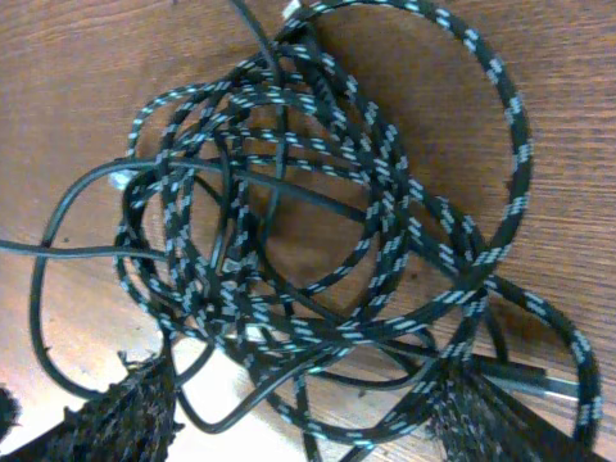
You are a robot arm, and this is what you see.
The distance from the camera to the point at (113, 153) comes out to 25.5 centimeters.
In camera coordinates, the braided coil at (317, 220) has a depth of 16.5 centimeters.
The point at (367, 380) and the braided coil at (317, 220) are 6.7 centimeters apart.
Straight-line distance, the point at (250, 263) to the point at (32, 199): 29.3 centimeters.
The estimated depth of the point at (542, 280) from the camera is 11.8 centimeters.
The distance from the point at (42, 299) to the point at (542, 280) is 42.3 centimeters.
